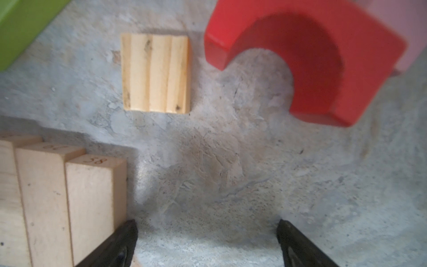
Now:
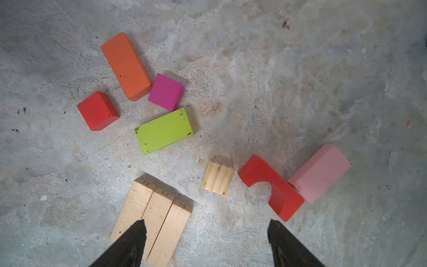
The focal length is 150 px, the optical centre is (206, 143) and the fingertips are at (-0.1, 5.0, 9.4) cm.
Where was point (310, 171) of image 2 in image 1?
out of view
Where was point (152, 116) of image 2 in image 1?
out of view
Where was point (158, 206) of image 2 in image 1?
[42, 175]
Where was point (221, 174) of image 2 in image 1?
[158, 59]
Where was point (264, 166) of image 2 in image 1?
out of view
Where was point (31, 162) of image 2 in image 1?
out of view
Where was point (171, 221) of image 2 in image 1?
[80, 199]
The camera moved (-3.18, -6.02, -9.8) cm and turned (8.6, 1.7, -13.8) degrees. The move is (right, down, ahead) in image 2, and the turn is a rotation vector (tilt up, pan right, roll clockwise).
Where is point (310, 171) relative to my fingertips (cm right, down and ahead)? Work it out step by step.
Match in image 1: out of view, so can't triangulate
Depth by eye ≈ 16.3 cm
Right of the camera ≈ 11.4 cm
Down from the camera ≈ 2.8 cm
Offset = (right, down, depth) − fingertips = (11.4, 2.8, 16.3) − (-0.1, 5.0, 9.4) = (11.5, -2.2, 6.9) cm
Would the fingertips close on that exact spot? no
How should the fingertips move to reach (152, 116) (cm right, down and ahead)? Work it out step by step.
Match in image 1: out of view, so can't triangulate
Depth by eye ≈ 17.9 cm
Right of the camera ≈ -6.4 cm
Down from the camera ≈ -3.0 cm
Offset = (right, down, depth) − fingertips = (-6.4, -3.0, 17.9) − (-0.1, 5.0, 9.4) = (-6.3, -8.0, 8.5) cm
Would the fingertips close on that exact spot? no
